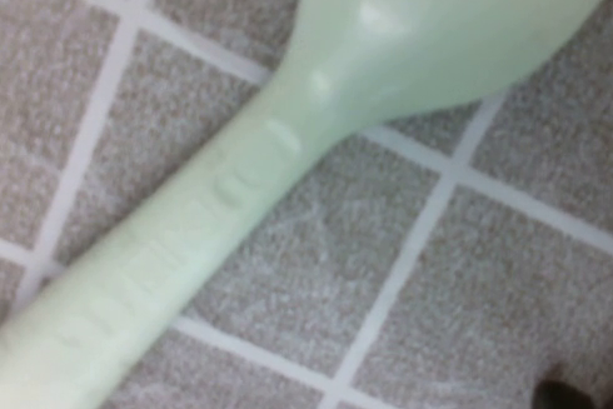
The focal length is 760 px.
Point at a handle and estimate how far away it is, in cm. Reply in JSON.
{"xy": [48, 369], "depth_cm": 11.1}
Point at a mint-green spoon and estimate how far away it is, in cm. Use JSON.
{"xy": [425, 14], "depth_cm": 9.5}
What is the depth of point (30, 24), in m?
0.105
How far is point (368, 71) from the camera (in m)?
0.100
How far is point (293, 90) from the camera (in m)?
0.102
